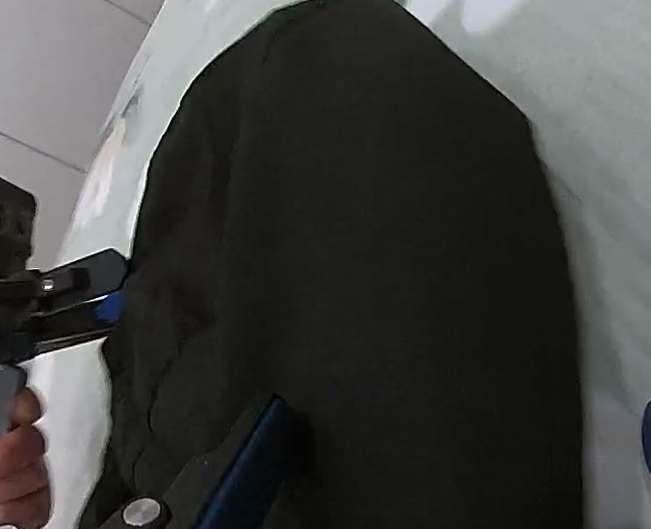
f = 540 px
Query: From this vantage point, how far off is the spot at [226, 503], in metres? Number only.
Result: 0.080
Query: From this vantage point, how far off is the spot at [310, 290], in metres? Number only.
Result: 0.117
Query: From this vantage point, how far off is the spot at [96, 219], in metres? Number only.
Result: 0.514
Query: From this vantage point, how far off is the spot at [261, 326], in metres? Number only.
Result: 0.124
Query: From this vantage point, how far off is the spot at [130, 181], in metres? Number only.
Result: 0.445
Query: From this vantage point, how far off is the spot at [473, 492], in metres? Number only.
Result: 0.088
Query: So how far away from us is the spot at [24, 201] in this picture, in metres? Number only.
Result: 0.311
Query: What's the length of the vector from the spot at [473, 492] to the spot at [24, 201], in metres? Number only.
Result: 0.327
